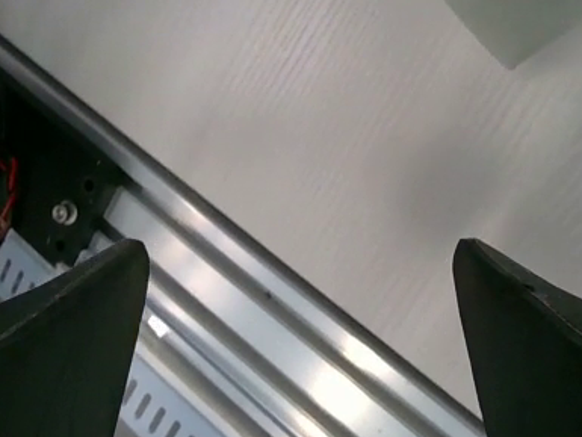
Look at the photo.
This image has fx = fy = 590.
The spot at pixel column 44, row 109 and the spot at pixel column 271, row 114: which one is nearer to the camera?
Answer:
the spot at pixel column 271, row 114
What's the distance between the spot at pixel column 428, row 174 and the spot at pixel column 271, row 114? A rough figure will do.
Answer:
3 inches
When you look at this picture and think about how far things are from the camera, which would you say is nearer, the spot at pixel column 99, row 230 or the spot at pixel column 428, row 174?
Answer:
the spot at pixel column 428, row 174
